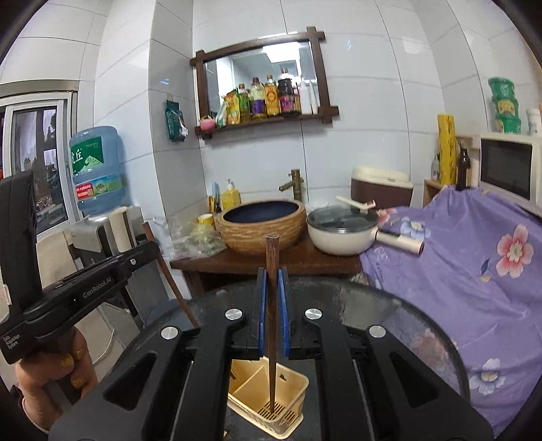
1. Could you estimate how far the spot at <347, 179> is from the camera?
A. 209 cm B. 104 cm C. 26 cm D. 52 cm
B
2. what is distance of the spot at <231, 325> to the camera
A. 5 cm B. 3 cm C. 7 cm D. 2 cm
C
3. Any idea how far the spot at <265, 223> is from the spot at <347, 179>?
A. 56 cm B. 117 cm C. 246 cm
A
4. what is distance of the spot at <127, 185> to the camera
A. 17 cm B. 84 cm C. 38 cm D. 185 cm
B
